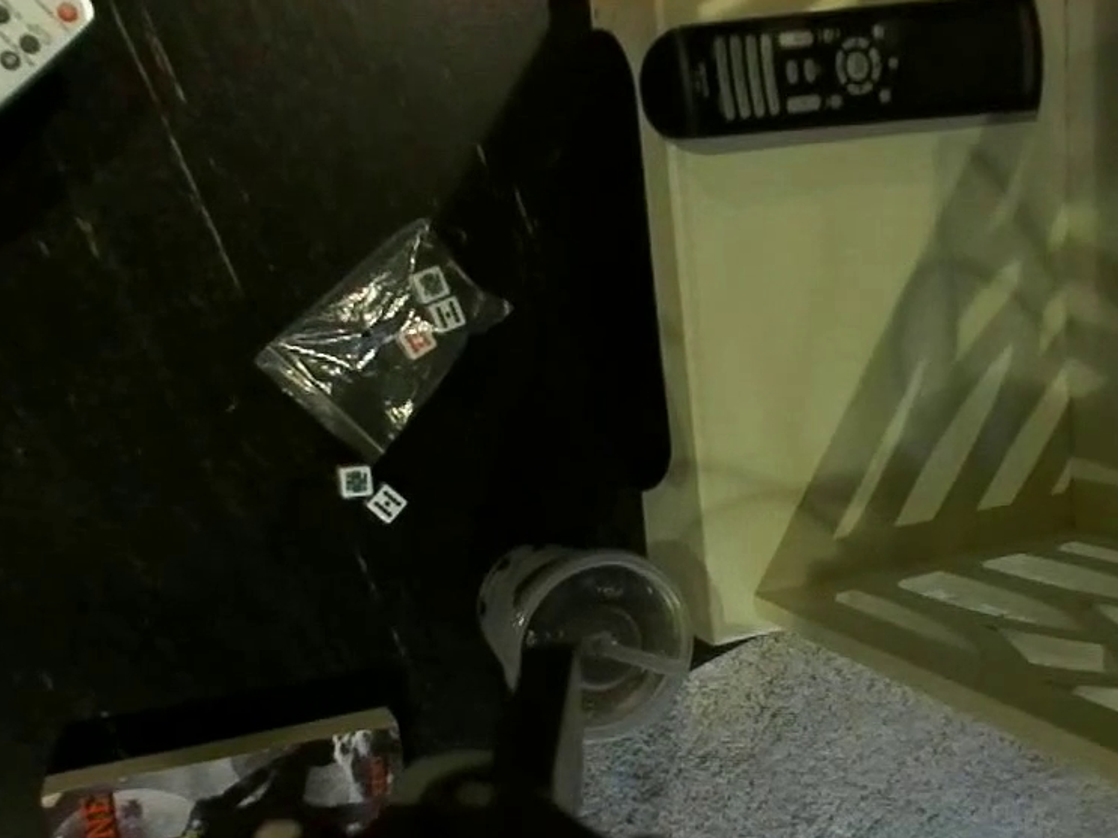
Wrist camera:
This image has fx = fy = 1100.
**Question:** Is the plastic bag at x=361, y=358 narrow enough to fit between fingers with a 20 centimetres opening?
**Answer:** yes

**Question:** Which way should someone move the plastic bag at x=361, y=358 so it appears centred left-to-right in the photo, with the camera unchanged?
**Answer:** right

